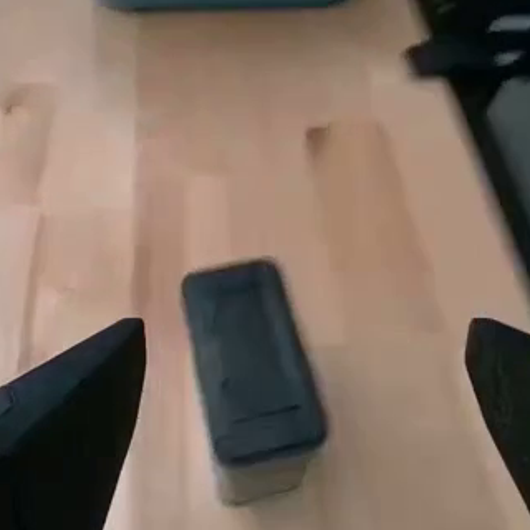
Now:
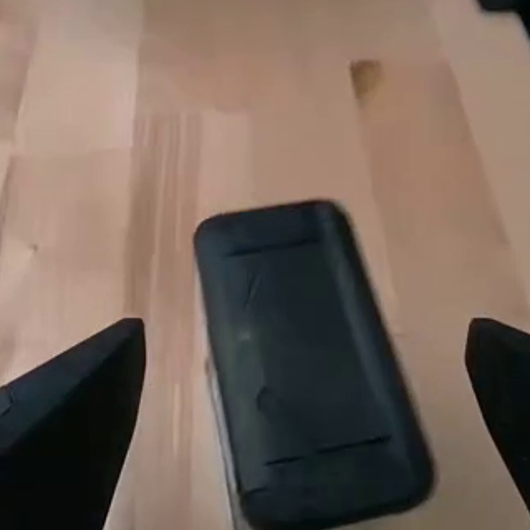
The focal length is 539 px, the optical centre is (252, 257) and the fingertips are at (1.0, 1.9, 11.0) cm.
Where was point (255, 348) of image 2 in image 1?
[219, 355]
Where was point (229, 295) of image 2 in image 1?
[204, 324]
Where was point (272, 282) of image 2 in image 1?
[230, 314]
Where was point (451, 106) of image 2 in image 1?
[386, 163]
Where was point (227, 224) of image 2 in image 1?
[202, 277]
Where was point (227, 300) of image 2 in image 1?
[203, 327]
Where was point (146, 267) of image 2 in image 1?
[148, 303]
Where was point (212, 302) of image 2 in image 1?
[192, 330]
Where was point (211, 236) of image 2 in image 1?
[192, 286]
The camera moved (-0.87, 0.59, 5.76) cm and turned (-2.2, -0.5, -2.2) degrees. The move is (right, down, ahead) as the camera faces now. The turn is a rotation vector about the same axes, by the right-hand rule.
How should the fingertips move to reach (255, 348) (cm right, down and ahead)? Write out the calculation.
Same point in image 1: (219, 355)
Lens distortion: small, but there's too little parallax to triangulate reliably
Estimated depth ~ 8.7 cm
Right of the camera = (x - centre x) * depth / focal length = (255 - 252) * 8.7 / 539 = 0.0 cm
Down from the camera = (y - centre y) * depth / focal length = (348 - 257) * 8.7 / 539 = 1.5 cm
From the fingertips = (right, down, depth) - fingertips = (0.0, 1.5, 8.7) - (1.0, 1.9, 11.0) = (-1.0, -0.4, -2.3) cm
Between the fingers? maybe
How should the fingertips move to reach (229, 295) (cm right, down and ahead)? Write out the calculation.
Same point in image 1: (204, 324)
Lens distortion: small
Without the rotation = (204, 324) rotated by (2.2, 0.5, 2.2) degrees = (207, 301)
Shift in x = 207 - 229 = -22 px
Pixels from centre = 207 - 252 = -45 px
Depth = (focal length * move right - pixels from centre * move ahead) / shift = (539 * (-0.87) - (-45) * 5.76) / (-22) = (-468.93 - (-259.2)) / (-22) = -209.73 / (-22) = 9.5 cm
Right of the camera = (x - centre x) * depth / focal length = (229 - 252) * 9.5 / 539 = -0.4 cm
Down from the camera = (y - centre y) * depth / focal length = (295 - 257) * 9.5 / 539 = 0.7 cm
From the fingertips = (right, down, depth) - fingertips = (-0.4, 0.7, 9.5) - (1.0, 1.9, 11.0) = (-1.4, -1.2, -1.5) cm
Between the fingers? maybe
